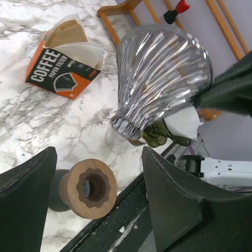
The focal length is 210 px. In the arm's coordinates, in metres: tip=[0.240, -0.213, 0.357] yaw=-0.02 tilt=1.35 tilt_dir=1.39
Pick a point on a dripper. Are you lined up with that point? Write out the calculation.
Dripper: at (184, 122)
Going straight down, the gripper lands at: (3, 194)
Gap right in the picture ≈ 0.271 m
Gap up in the picture ≈ 0.135 m
Picture right, in the arm's axes = (cos(yaw), sin(yaw)) = (cos(-0.02), sin(-0.02)) = (1.000, -0.020)
Picture up, in the arm's axes = (-sin(yaw), cos(yaw)) = (0.020, 1.000)
Move = gap right × picture right + gap up × picture up = 0.271 × (1.000, -0.020) + 0.135 × (0.020, 1.000) = (0.274, 0.130) m
New position = tip + move = (0.240, -0.213) + (0.274, 0.130) = (0.514, -0.083) m
Length of the move = √(0.274² + 0.130²) = 0.303 m
Lined up (within 0.02 m)? 0.303 ≥ 0.02, so no
